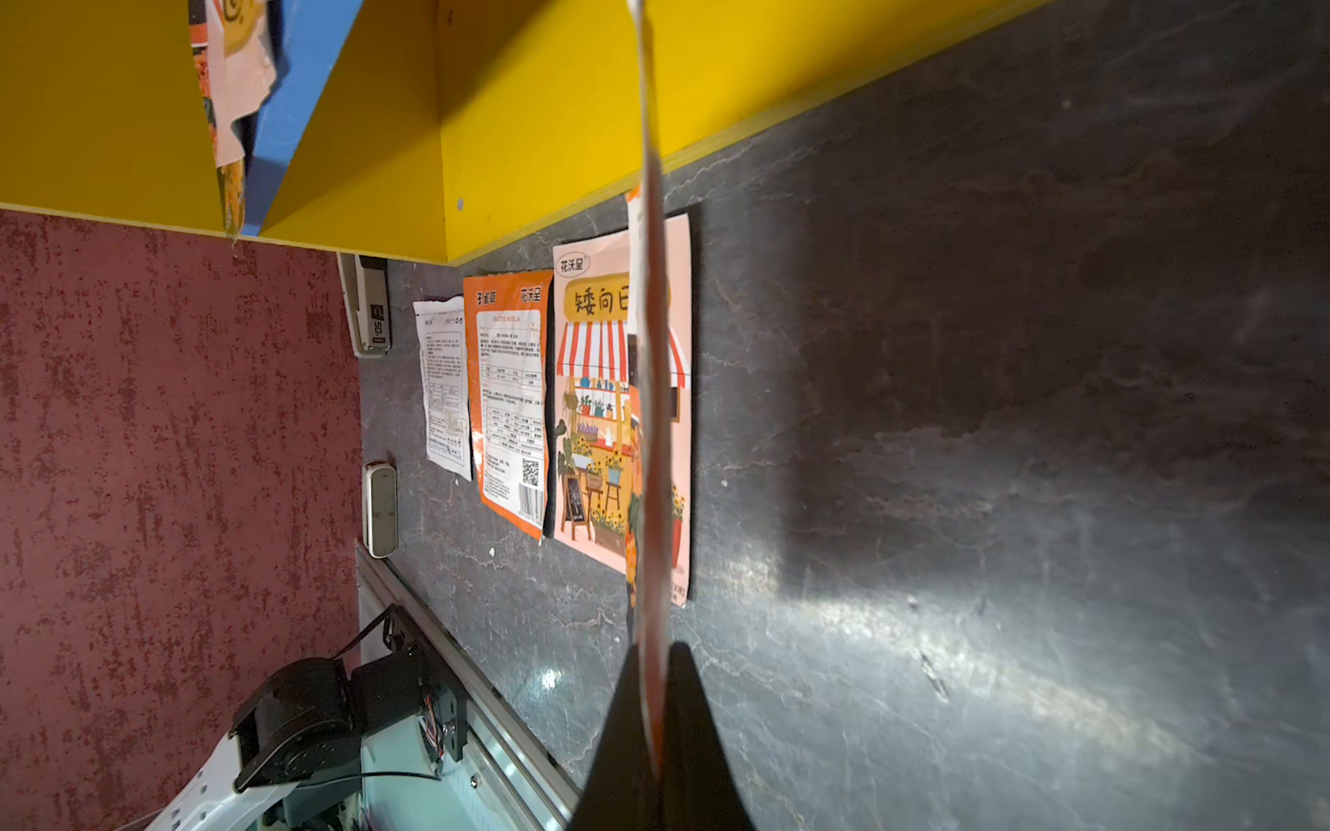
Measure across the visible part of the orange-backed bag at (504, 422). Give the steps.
Actual span ≈ 16.9 cm
Edge pixels: (502, 514), (508, 274)
Span in the image = √((508 - 502)² + (514 - 274)²) = 240 px
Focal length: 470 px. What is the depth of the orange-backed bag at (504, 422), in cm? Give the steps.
Depth = focal length × actual span / span in the image = 470 × 16.9 / 240 = 33.1 cm
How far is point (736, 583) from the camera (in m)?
0.21
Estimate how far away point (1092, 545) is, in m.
0.12
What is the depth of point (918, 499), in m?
0.15
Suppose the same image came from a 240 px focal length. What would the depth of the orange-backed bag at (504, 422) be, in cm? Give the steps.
Depth = focal length × actual span / span in the image = 240 × 16.9 / 240 = 16.9 cm
